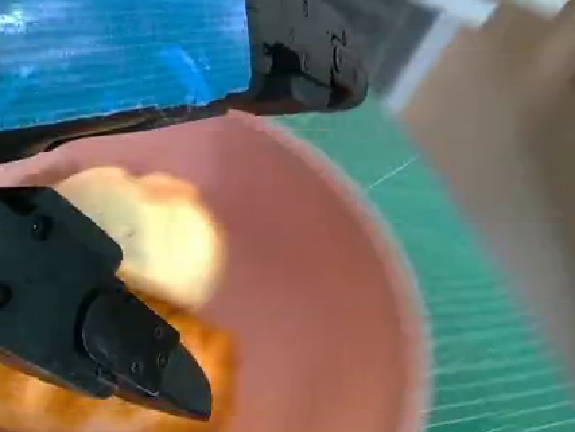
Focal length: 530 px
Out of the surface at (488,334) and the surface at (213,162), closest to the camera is the surface at (213,162).
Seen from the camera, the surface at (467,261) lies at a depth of 39.5 centimeters.
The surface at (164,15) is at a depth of 6.6 centimeters.
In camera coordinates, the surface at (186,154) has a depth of 25.5 centimeters.
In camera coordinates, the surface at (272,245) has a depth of 25.9 centimeters.
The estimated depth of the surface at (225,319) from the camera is 26.1 centimeters.
